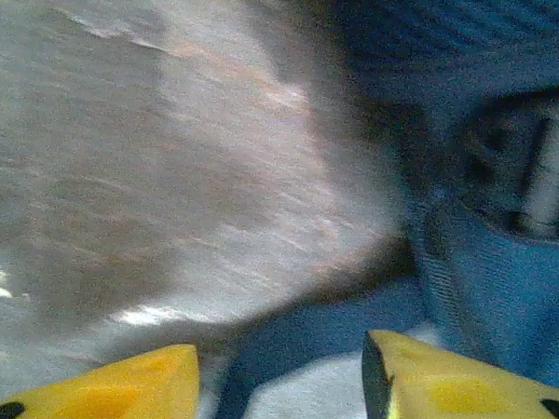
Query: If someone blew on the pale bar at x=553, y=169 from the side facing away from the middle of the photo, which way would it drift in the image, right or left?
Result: left
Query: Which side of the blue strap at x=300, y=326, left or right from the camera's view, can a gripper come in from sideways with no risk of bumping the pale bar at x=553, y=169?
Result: left
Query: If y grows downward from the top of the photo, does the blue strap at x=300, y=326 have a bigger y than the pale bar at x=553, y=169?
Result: yes
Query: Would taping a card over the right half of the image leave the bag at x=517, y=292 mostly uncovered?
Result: no
